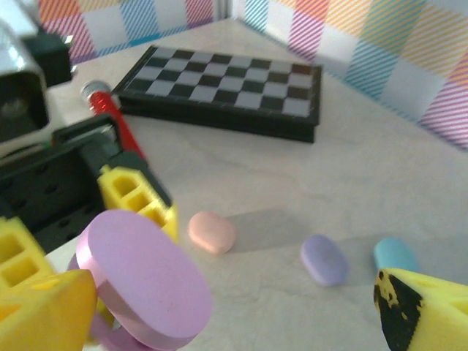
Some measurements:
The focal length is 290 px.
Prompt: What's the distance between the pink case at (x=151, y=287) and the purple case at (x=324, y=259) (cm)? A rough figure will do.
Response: Approximately 26cm.

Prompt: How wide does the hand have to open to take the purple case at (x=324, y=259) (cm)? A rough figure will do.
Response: Best guess: 4cm.

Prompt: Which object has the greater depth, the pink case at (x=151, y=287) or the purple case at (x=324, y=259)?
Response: The purple case is the more distant one.

